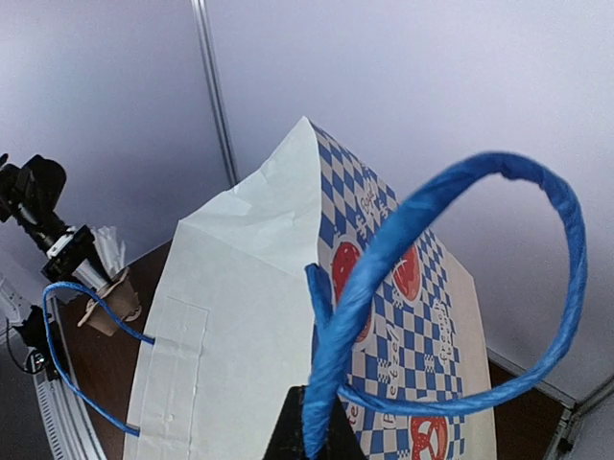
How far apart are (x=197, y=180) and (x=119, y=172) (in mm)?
272

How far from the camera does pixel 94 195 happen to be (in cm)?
77.1

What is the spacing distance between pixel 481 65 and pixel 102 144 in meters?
0.88

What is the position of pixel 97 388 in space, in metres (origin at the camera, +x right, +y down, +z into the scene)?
(-0.481, 0.361, 0.558)

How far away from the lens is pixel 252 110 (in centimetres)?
84.2

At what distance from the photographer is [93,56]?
612 mm

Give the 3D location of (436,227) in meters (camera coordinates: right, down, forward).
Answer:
(0.235, 0.000, 0.582)

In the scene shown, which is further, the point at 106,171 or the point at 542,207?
the point at 106,171

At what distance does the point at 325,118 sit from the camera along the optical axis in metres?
0.66

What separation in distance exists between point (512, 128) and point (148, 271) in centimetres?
92.9

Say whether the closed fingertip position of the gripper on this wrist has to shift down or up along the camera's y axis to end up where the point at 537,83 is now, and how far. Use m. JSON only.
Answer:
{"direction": "up", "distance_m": 0.246}

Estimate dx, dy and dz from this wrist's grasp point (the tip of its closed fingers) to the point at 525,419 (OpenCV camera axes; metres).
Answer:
(0.405, 0.310, 0.360)

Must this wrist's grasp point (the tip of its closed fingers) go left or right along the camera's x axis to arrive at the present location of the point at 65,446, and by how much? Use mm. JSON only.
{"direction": "left", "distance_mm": 517}

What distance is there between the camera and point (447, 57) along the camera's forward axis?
0.41 metres

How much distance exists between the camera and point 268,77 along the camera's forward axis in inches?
28.85

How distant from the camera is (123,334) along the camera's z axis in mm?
678

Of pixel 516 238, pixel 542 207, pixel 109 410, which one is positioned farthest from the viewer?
pixel 109 410

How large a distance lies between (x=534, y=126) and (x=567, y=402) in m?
0.55

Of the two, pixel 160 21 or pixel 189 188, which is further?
pixel 189 188

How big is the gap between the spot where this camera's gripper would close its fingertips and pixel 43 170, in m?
0.47

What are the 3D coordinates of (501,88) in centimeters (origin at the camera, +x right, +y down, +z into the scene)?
(26.6, -19.5, 37.5)

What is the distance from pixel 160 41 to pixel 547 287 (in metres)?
1.05

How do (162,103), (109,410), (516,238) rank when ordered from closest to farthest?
(516,238) < (109,410) < (162,103)

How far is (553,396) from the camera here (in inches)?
18.62

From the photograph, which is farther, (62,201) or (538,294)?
(62,201)

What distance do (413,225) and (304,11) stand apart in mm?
654

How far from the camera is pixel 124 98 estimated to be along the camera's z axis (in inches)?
28.63
